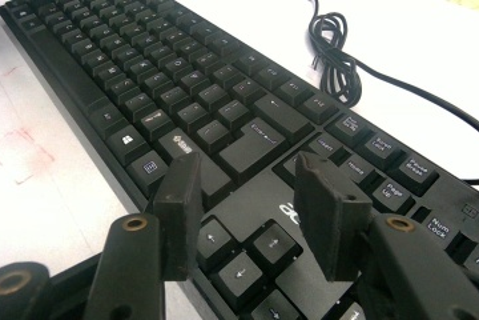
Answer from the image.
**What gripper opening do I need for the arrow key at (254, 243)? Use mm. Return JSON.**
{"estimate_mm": 16}

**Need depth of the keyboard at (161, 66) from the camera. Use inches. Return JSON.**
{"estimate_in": 7.8}

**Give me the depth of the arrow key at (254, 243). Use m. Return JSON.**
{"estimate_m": 0.121}

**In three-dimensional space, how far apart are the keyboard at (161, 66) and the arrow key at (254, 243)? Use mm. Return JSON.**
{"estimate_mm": 136}

